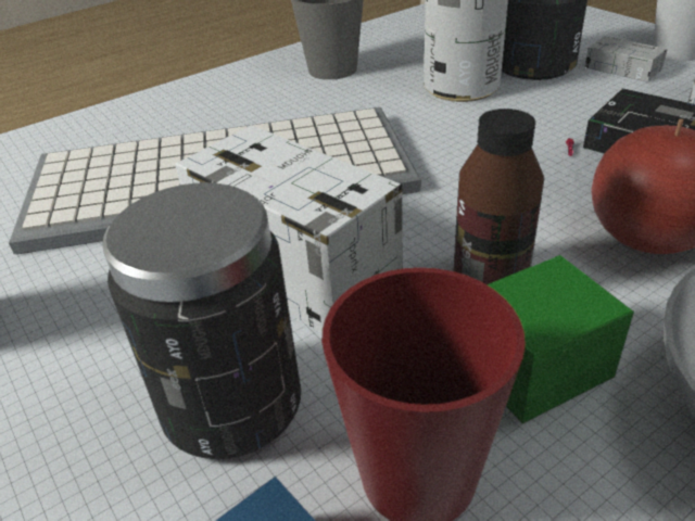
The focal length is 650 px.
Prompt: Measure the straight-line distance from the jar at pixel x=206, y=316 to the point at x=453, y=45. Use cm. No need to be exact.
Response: 42

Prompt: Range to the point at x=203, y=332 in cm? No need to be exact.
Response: 26

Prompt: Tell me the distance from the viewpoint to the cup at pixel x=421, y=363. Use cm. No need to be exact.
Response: 30

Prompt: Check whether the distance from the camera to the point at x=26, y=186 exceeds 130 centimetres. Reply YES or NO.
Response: NO

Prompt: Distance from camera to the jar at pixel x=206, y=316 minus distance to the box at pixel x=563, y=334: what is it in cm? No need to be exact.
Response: -5

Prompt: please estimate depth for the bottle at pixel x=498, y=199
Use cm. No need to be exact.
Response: 35

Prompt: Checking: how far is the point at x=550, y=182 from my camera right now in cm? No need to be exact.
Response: 50

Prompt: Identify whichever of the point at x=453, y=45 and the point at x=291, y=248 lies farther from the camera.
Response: point at x=453, y=45

